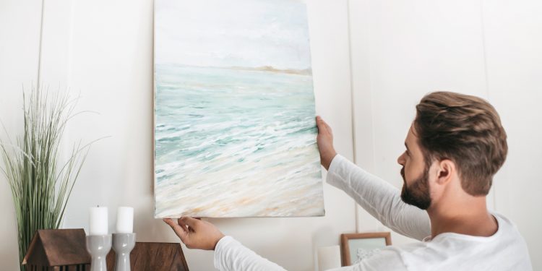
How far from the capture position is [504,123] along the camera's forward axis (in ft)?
8.21

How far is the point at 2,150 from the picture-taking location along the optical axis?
176 centimetres

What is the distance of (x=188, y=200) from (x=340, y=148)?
754 mm

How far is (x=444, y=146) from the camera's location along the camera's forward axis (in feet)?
4.64

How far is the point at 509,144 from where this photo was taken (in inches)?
98.1

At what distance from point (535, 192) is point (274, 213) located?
1366mm

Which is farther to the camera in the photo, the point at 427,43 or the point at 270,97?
the point at 427,43

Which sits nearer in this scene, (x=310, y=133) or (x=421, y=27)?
(x=310, y=133)

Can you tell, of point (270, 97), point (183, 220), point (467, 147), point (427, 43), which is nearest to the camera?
point (467, 147)

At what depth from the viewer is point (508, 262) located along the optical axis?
135 centimetres

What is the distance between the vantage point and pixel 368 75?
2.36 meters

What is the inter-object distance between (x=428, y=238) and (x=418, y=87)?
108 cm

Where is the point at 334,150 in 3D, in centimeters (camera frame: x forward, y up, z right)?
(207, -6, 25)

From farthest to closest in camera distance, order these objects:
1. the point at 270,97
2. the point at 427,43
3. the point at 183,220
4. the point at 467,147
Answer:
the point at 427,43 → the point at 270,97 → the point at 183,220 → the point at 467,147

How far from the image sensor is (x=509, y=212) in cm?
245

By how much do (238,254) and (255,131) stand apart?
1.97 feet

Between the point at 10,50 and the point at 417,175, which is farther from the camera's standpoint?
the point at 10,50

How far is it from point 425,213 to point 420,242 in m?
0.41

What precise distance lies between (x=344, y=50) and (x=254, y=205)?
34.3 inches

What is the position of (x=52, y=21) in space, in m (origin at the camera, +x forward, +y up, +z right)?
(1.87, 0.42, -0.80)

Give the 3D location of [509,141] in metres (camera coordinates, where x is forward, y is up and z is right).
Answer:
(2.49, -0.03, 1.15)

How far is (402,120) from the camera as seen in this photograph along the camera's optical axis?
238cm

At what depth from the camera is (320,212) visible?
2.04 m
